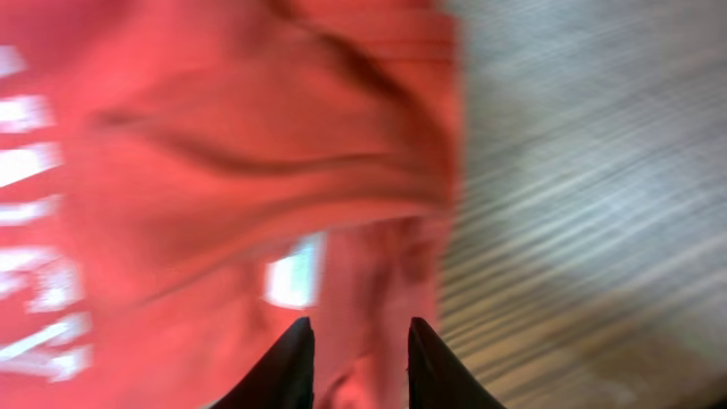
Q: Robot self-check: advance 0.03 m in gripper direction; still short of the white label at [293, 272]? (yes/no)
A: Yes
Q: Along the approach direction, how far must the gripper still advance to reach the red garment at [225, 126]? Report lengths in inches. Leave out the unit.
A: 3.3
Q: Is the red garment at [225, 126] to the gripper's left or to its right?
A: left
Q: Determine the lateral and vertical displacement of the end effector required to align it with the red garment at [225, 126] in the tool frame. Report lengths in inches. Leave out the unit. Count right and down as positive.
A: -2.3, -1.3
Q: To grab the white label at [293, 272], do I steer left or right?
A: left
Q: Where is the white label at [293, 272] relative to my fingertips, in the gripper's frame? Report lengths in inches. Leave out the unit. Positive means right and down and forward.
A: -1.3, 1.2, 2.7
